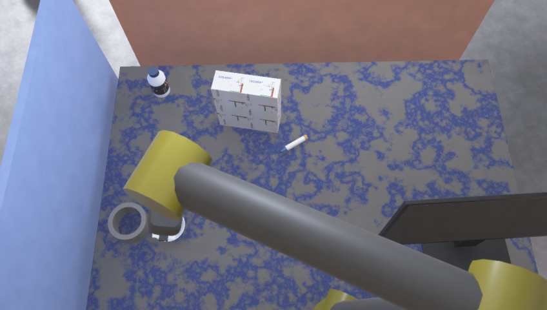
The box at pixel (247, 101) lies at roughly 124 cm from the camera.
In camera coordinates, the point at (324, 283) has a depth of 121 cm.
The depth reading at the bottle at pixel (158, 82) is 137 cm.
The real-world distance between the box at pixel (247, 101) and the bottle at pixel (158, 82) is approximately 31 cm.
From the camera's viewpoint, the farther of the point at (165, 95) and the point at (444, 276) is the point at (165, 95).
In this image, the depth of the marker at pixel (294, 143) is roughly 135 cm.
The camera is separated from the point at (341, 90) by 144 cm.
